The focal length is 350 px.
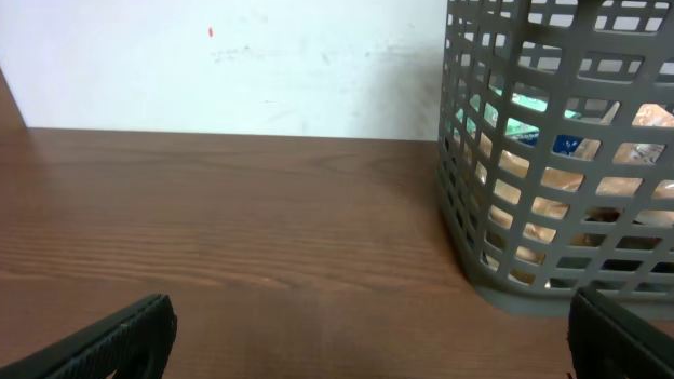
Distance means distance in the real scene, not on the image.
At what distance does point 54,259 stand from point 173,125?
33.1cm

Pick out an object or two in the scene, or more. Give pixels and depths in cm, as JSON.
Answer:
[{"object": "white wall", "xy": [230, 62], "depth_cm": 56.0}]

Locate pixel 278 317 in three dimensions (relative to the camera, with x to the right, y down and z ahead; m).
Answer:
(-0.049, 0.107, 0.290)

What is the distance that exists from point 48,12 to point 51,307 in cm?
47.0

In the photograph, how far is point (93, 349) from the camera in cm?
6.7

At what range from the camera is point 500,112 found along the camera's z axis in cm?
22.9

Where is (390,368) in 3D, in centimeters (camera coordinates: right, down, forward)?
(3.9, 13.2, 25.5)

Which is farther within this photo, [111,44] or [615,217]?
[111,44]

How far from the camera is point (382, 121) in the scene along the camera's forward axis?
0.61 metres

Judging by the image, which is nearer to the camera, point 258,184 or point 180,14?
point 258,184

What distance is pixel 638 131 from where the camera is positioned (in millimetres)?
187

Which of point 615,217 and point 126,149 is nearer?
point 615,217

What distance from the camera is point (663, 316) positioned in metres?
0.30

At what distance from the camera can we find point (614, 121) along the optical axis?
0.18 metres

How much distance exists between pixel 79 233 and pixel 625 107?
0.48m

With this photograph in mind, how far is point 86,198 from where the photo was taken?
0.43 m

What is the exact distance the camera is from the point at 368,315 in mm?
296

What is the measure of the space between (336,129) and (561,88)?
0.45m
